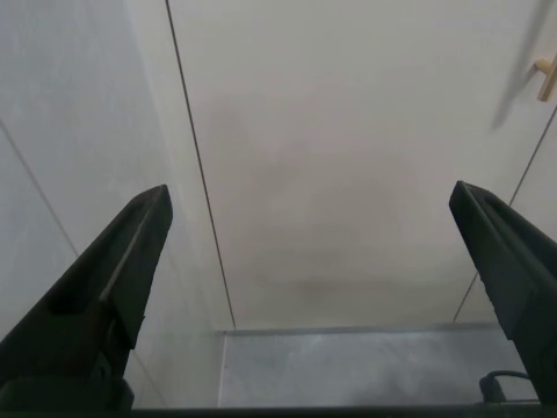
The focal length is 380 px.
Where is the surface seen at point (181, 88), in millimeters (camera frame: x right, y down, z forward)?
(-113, -139, 446)

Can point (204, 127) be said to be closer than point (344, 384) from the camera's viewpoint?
Yes

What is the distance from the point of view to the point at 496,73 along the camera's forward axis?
1.408 ft

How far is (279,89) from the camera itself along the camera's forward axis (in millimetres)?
446

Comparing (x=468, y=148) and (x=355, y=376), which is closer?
(x=468, y=148)

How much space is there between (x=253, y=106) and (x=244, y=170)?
95 mm

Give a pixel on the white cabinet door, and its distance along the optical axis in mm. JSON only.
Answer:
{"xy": [355, 173], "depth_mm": 521}

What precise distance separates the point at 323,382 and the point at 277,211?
13.66 inches

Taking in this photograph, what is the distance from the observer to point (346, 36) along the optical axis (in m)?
0.405

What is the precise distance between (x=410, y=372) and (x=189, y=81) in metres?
0.633

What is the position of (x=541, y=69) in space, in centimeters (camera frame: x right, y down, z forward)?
(29.6, -15.7, 42.2)

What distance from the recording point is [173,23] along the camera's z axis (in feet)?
1.317

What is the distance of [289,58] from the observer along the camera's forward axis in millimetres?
422

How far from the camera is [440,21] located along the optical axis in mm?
394

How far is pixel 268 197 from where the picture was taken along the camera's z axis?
1.807ft

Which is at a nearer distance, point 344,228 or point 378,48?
point 378,48

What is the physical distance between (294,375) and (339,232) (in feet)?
0.976

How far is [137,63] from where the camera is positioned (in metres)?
0.407
